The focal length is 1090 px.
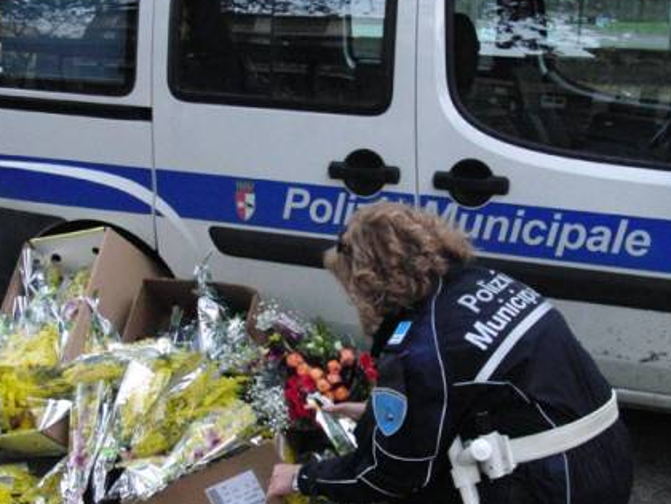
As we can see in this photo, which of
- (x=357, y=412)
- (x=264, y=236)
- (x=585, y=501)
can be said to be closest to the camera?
(x=585, y=501)

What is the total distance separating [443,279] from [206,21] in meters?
1.60

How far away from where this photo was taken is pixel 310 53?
3737 mm

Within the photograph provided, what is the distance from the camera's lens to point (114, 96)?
3.98 meters

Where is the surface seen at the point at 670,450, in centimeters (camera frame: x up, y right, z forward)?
(-73, 124, 402)

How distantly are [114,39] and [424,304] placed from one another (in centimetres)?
187

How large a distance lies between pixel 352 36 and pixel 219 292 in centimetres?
99

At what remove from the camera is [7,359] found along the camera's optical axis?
3.65m

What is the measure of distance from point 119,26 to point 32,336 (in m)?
1.15

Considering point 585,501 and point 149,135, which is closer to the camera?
point 585,501

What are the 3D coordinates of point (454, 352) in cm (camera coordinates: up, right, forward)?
(-24, 28, 259)

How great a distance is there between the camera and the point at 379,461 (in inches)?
105

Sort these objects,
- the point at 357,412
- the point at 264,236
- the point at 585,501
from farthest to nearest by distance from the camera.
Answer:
the point at 264,236
the point at 357,412
the point at 585,501

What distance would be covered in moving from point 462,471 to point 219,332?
1240mm

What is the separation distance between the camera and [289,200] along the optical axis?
3.78 meters

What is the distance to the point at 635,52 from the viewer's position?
11.5ft

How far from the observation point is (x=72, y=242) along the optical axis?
4.03 metres

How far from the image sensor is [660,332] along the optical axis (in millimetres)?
3478

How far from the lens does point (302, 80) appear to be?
375 centimetres

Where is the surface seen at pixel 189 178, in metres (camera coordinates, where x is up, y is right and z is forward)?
(0.26, -0.52, 3.90)

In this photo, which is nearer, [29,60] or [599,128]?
[599,128]

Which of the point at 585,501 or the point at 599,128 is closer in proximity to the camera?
the point at 585,501

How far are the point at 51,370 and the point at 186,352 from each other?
440 mm
